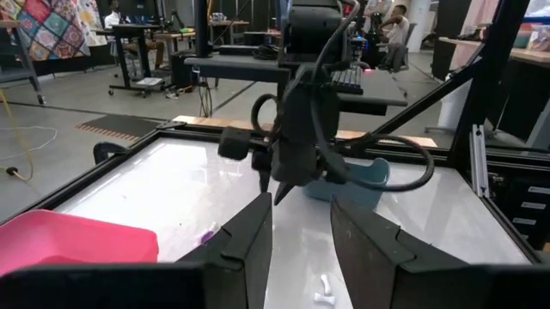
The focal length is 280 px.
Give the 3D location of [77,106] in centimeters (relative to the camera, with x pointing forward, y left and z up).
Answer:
(356.5, 258.4, 66.1)

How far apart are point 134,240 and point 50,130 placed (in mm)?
3364

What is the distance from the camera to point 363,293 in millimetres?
76

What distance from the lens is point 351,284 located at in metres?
0.085

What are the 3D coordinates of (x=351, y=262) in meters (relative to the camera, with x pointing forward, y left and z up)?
(0.085, -0.022, -0.032)

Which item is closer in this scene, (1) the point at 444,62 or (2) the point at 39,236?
(2) the point at 39,236

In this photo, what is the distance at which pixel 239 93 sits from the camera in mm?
4074

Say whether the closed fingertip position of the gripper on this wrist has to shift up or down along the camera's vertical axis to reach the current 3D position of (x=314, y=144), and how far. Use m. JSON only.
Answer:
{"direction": "up", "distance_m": 0.033}

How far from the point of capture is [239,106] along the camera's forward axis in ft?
11.829

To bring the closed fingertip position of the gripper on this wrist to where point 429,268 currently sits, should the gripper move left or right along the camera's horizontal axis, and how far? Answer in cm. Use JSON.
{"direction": "right", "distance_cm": 2.0}

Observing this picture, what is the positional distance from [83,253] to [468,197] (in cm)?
62.7

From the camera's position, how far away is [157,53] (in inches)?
186.41

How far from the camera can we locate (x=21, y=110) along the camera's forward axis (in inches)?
132.67

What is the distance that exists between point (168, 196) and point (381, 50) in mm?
4038

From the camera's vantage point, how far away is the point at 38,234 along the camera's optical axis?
0.345m

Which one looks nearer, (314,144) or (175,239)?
(314,144)

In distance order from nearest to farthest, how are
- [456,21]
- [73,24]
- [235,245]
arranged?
[235,245] < [456,21] < [73,24]

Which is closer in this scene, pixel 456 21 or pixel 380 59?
pixel 380 59

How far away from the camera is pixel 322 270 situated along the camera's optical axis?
13.98 inches

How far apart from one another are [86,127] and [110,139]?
1.640 feet

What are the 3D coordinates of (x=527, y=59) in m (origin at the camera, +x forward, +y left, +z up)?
(1.683, -1.525, 0.595)

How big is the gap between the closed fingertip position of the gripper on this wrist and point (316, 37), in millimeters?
257

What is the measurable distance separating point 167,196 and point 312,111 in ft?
1.104

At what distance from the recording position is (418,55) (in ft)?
17.211

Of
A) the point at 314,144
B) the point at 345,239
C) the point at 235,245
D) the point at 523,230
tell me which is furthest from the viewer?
the point at 523,230

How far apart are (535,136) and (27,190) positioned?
11.576 feet

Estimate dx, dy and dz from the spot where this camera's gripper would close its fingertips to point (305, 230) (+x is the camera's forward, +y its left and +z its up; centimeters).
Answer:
(31.3, -3.2, -9.3)
